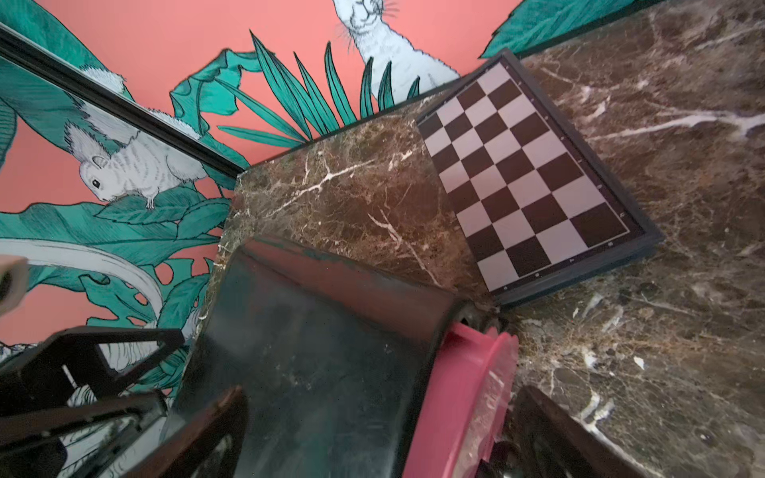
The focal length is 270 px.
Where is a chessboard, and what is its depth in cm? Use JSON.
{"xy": [551, 220], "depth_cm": 23.4}
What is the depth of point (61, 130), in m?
0.50
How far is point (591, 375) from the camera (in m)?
0.22
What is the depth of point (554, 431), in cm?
7.3
